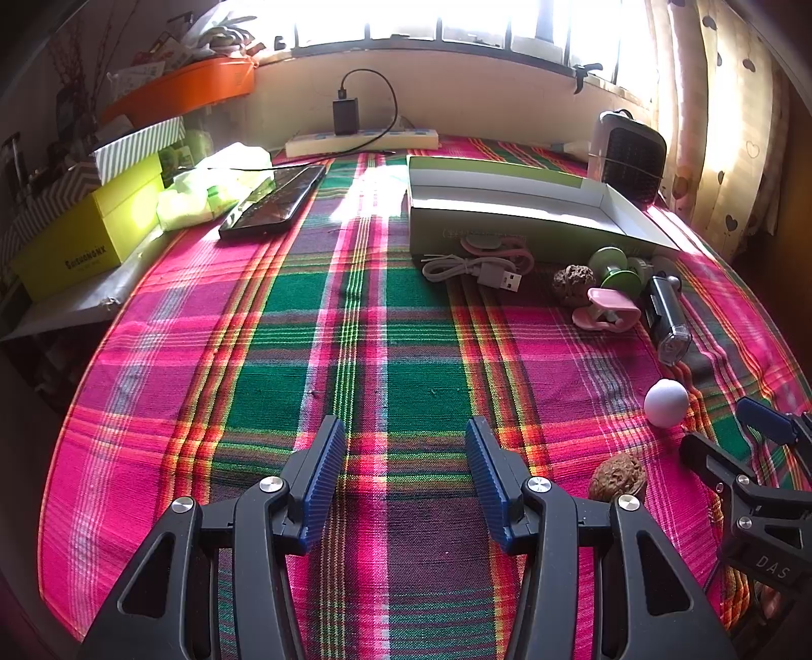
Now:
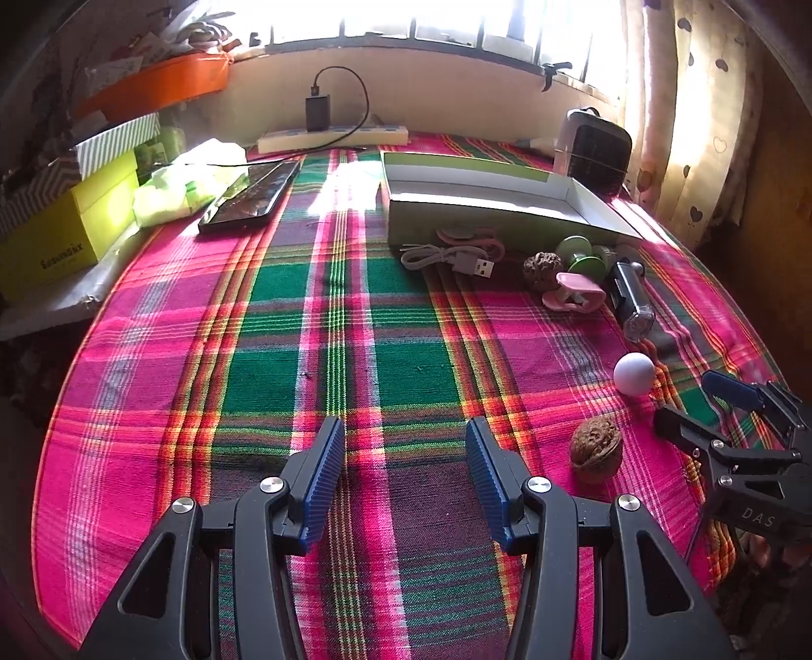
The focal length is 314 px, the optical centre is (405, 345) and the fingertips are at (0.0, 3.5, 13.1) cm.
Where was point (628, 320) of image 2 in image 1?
[663, 341]
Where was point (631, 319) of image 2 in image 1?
[667, 340]
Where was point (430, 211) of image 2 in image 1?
[453, 219]
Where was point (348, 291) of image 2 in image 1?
[365, 303]
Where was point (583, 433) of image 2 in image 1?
[604, 475]
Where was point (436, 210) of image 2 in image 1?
[460, 217]
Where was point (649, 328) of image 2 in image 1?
[685, 350]
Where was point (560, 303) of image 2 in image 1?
[591, 322]
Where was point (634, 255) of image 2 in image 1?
[670, 268]
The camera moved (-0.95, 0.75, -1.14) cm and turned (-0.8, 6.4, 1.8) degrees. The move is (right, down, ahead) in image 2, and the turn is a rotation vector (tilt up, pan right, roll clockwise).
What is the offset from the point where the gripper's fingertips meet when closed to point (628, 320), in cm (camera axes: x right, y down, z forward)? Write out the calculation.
Match in image 1: (663, 341)
Lens distortion: too large to triangulate
Depth: about 17.0 cm
Right of the camera: about 14.8 cm
Down from the camera: about -1.6 cm
From the fingertips = (right, down, depth) - fingertips = (14.8, -1.6, 17.0) - (0.0, 3.5, 13.1) = (14.8, -5.1, 3.9) cm
Between the fingers? no
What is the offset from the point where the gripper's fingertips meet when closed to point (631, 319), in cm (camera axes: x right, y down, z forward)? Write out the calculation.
Match in image 1: (667, 340)
Lens distortion: too large to triangulate
Depth: about 16.8 cm
Right of the camera: about 15.0 cm
Down from the camera: about -1.7 cm
From the fingertips = (right, down, depth) - fingertips = (15.0, -1.7, 16.8) - (0.0, 3.5, 13.1) = (15.0, -5.2, 3.7) cm
Between the fingers? no
